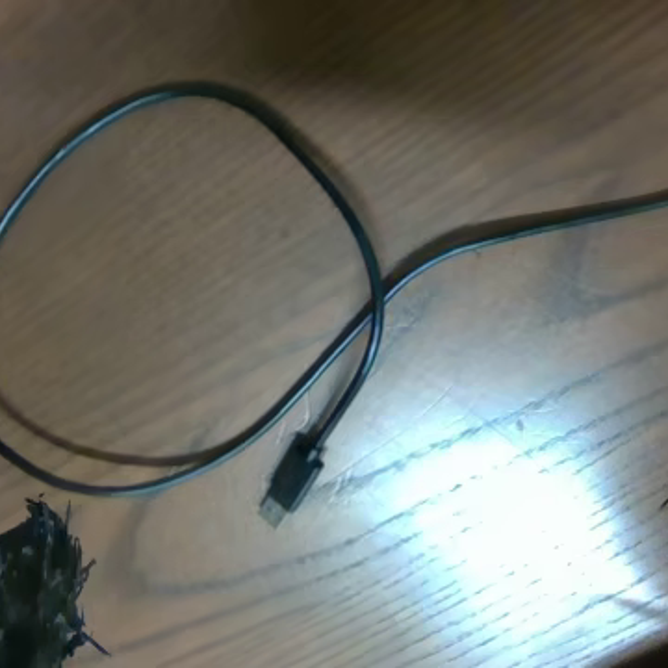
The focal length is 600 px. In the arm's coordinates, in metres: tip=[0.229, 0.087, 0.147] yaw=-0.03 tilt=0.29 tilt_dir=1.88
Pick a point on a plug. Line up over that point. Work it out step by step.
Plug: pixel (299, 464)
Where the gripper would land: (398, 358)
Offset right in the image ≈ -0.041 m
Offset up in the image ≈ -0.046 m
Image right, in the arm's axes = (cos(yaw), sin(yaw)) = (cos(-0.03), sin(-0.03)) = (1.000, -0.030)
Image up, in the arm's axes = (-sin(yaw), cos(yaw)) = (0.030, 1.000)
Move = offset right × image right + offset up × image up = -0.041 × (1.000, -0.030) + (-0.046) × (0.030, 1.000) = (-0.042, -0.045) m
New position = tip + move = (0.229, 0.087) + (-0.042, -0.045) = (0.187, 0.042) m
Length of the move = √((-0.042)² + (-0.045)²) = 0.062 m
Lined up before moving (within 0.02 m)? 0.062 ≥ 0.02, so no
